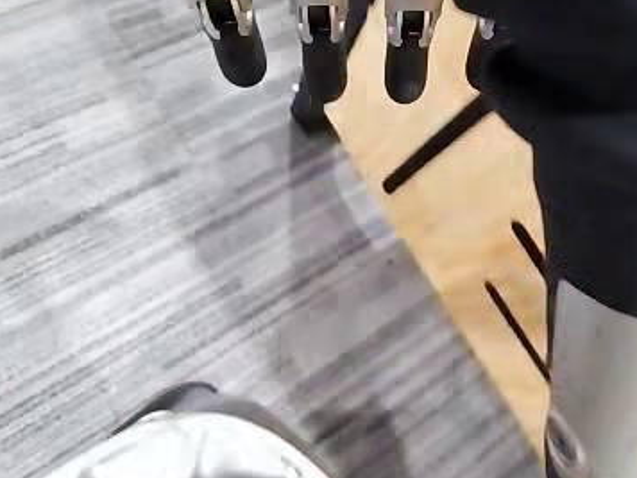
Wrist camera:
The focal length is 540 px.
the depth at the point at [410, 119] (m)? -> 0.407 metres or so.
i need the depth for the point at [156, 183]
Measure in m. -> Around 0.614 metres.
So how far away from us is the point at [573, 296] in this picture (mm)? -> Looks like 82 millimetres.
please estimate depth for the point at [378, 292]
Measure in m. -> The camera is 0.629 metres from the point at [378, 292].
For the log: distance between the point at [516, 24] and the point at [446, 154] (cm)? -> Approximately 33.1 centimetres.
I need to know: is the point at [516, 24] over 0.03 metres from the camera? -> yes
